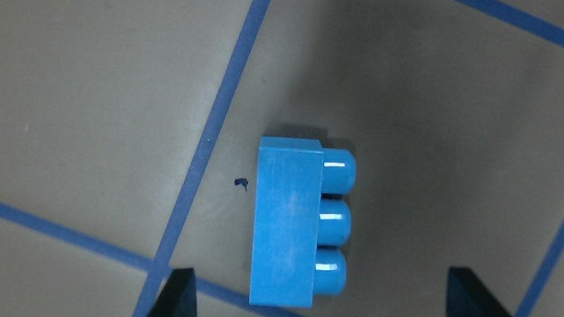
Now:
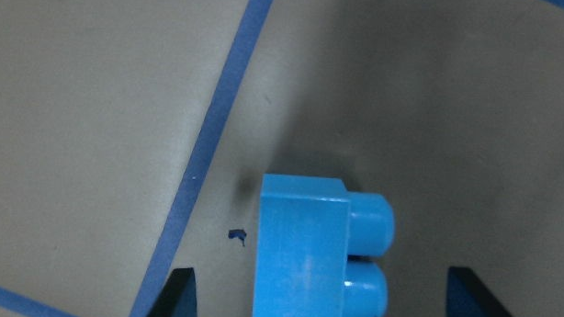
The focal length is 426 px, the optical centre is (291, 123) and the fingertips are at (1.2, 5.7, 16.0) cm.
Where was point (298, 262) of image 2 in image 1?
[285, 196]
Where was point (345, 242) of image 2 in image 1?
[320, 181]
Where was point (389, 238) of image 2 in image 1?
[351, 180]
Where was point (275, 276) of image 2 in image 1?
[269, 207]
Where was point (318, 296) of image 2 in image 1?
[300, 220]
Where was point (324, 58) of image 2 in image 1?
[307, 50]
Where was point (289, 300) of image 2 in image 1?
[280, 224]
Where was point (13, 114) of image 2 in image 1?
[71, 93]
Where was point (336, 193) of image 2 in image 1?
[314, 148]
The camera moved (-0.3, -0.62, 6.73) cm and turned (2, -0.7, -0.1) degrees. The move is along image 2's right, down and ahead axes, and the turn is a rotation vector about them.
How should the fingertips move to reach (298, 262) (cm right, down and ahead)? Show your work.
In image 1: (285, 196)
Lens distortion: small
With the camera's turn undone = (285, 196) rotated by (-2, 0.7, 0.1) degrees = (290, 211)
Shift in y = 211 − 262 = -51 px
Pixels from centre = 211 − 123 = 88 px
Depth = (focal length × move down − pixels from centre × move ahead) ÷ shift = (426 × (-0.62) − 88 × 6.73) ÷ (-51) = (-264.12 − 592.24) ÷ (-51) = -856.36 ÷ (-51) = 16.8 cm
Right of the camera = (x − centre x) × depth ÷ focal length = (298 − 291) × 16.8 ÷ 426 = 0.3 cm
Down from the camera = (y − centre y) × depth ÷ focal length = (262 − 123) × 16.8 ÷ 426 = 5.5 cm
From the fingertips = (right, down, depth) − fingertips = (0.3, 5.5, 16.8) − (1.2, 5.7, 16.0) = (-0.9, -0.2, 0.8) cm
Between the fingers? maybe
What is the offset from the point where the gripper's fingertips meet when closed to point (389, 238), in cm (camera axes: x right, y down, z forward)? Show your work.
In image 1: (351, 180)
Lens distortion: small
With the camera's turn undone = (351, 180) rotated by (-2, 0.7, 0.1) degrees = (357, 195)
Shift in y = 195 − 238 = -43 px
Pixels from centre = 195 − 123 = 72 px
Depth = (focal length × move down − pixels from centre × move ahead) ÷ shift = (426 × (-0.62) − 72 × 6.73) ÷ (-43) = (-264.12 − 484.56) ÷ (-43) = -748.68 ÷ (-43) = 17.4 cm
Right of the camera = (x − centre x) × depth ÷ focal length = (389 − 291) × 17.4 ÷ 426 = 4.0 cm
Down from the camera = (y − centre y) × depth ÷ focal length = (238 − 123) × 17.4 ÷ 426 = 4.7 cm
From the fingertips = (right, down, depth) − fingertips = (4.0, 4.7, 17.4) − (1.2, 5.7, 16.0) = (2.8, -1.0, 1.4) cm
Between the fingers? no
